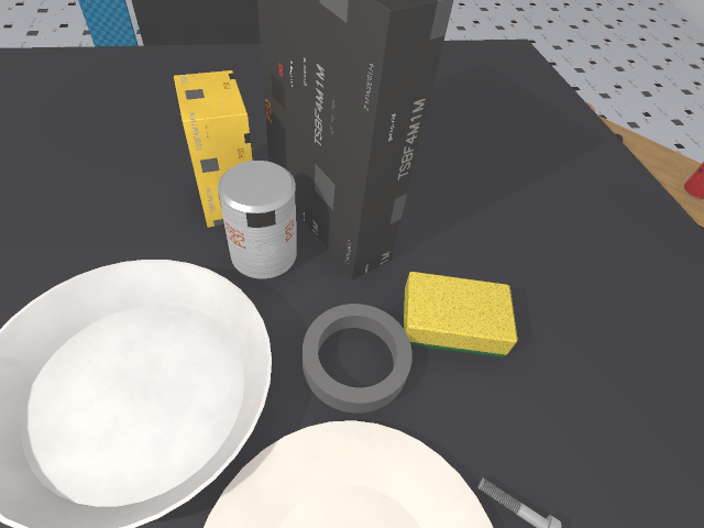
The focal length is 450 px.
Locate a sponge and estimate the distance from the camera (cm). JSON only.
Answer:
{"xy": [459, 315], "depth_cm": 45.1}

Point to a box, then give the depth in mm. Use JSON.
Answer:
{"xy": [213, 132], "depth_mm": 448}

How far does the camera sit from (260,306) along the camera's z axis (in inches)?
18.87

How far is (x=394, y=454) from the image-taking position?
0.38m

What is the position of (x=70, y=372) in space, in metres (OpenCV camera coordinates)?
(-0.256, 0.099, 0.414)

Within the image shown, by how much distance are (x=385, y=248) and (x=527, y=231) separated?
0.21 metres

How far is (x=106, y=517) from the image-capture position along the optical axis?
1.081 ft

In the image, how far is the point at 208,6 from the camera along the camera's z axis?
4.276 feet

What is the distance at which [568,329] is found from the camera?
1.621ft

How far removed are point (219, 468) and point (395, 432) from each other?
5.80 inches

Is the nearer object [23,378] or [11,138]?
[23,378]

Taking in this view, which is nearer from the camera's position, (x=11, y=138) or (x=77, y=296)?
(x=77, y=296)

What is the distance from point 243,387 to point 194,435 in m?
0.06

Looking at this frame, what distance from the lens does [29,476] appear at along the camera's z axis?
1.161 ft

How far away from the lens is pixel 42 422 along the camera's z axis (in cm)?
38.4

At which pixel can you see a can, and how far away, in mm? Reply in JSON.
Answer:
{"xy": [260, 218], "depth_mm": 424}

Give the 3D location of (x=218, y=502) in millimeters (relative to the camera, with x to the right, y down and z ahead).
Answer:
(-103, 183, 349)

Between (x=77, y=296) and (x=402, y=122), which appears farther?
(x=77, y=296)

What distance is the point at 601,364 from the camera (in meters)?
0.47

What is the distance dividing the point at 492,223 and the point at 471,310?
17.6cm
